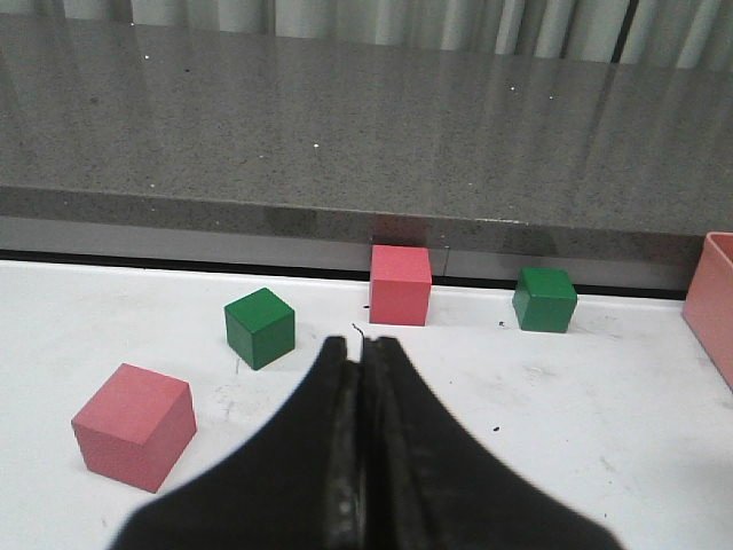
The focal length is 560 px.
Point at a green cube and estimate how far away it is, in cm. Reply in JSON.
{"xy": [260, 321], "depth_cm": 51.1}
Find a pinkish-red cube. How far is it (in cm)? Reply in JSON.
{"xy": [135, 426], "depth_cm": 40.0}
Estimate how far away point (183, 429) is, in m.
0.444
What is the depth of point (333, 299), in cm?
61.9
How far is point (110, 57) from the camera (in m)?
0.930
